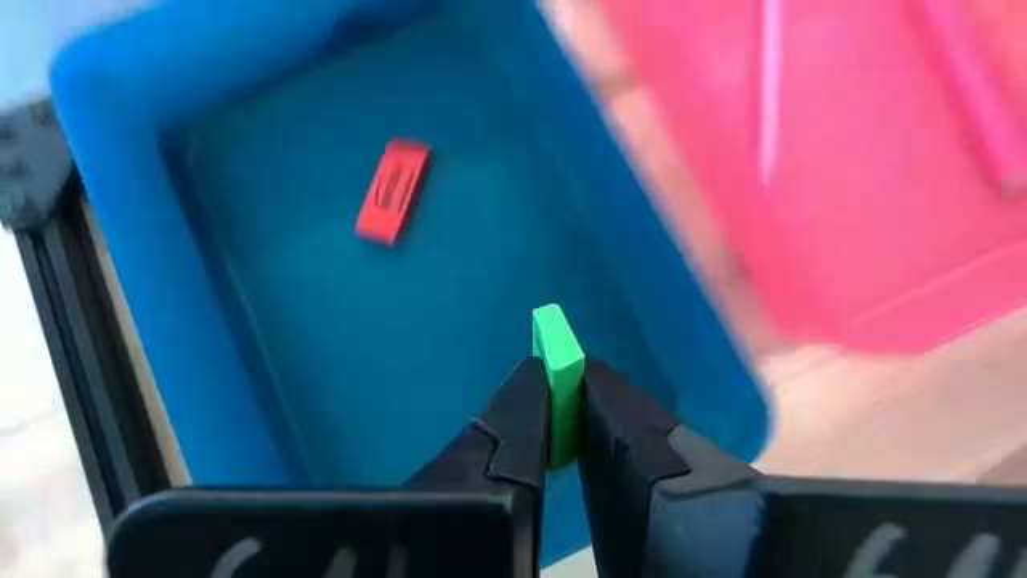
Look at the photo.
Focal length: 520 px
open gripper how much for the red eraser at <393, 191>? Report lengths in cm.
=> Roughly 2.2 cm
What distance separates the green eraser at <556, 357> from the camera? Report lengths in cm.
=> Roughly 9.4 cm
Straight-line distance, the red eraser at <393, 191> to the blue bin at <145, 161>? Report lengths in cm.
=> Roughly 11.3 cm
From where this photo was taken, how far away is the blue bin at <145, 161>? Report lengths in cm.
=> Roughly 23.4 cm
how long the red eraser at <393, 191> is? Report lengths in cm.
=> Roughly 5.1 cm
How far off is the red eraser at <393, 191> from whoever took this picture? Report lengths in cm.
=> Roughly 24.5 cm
